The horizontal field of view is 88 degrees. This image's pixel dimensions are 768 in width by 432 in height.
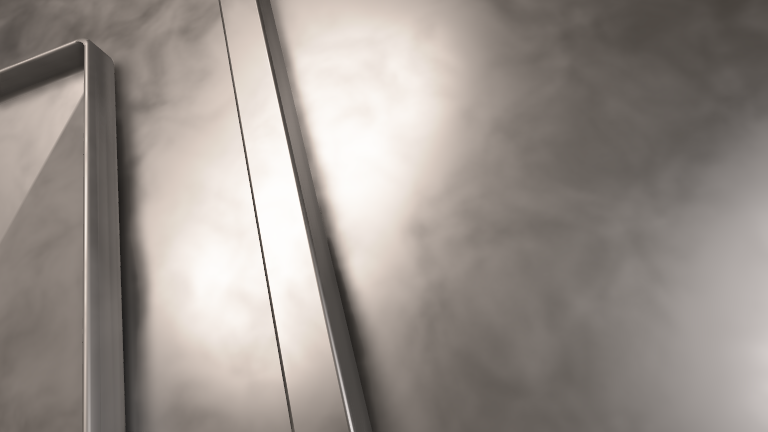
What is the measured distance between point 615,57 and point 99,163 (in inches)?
15.15

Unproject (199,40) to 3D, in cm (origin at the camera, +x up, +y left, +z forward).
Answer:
(15.7, 16.5, 35.7)

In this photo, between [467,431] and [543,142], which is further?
[543,142]

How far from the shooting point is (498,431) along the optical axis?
0.217 metres

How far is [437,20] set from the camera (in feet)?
1.034

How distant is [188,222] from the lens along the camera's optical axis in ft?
0.973

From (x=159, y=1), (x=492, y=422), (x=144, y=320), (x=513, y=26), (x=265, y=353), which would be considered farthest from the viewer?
(x=159, y=1)

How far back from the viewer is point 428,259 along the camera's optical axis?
25.5 cm

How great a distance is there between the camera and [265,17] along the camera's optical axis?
31.4 cm

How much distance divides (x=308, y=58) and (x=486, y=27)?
0.468 feet

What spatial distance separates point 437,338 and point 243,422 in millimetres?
129

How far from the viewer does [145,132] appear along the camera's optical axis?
33.3 cm

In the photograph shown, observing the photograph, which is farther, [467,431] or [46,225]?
[46,225]

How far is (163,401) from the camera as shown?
0.840 feet

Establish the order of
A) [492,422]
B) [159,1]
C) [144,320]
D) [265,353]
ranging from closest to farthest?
[492,422]
[265,353]
[144,320]
[159,1]

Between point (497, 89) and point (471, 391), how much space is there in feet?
0.661

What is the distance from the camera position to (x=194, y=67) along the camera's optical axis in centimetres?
34.7

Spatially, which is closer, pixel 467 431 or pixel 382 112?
pixel 467 431

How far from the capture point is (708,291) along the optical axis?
0.220 metres

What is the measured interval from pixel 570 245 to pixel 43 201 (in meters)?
0.396

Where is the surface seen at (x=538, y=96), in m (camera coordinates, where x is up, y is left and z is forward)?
(0.083, -0.108, 0.278)

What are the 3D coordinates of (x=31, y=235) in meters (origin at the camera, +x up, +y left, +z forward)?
(-0.015, 0.276, 0.312)

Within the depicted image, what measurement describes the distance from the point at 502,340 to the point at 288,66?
26.3 centimetres
